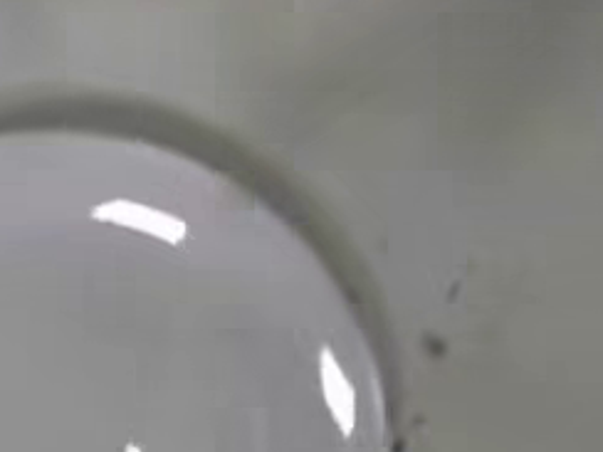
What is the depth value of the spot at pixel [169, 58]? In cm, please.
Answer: 38.9 centimetres, roughly.
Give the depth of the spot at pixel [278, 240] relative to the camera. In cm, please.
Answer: Around 37.9 centimetres.
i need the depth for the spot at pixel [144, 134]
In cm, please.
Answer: I'd say 38.4 centimetres.
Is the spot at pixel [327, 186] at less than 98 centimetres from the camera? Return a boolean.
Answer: True
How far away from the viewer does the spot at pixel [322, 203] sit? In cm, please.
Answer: About 41.2 centimetres from the camera.
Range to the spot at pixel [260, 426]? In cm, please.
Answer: Its depth is about 39.5 centimetres.
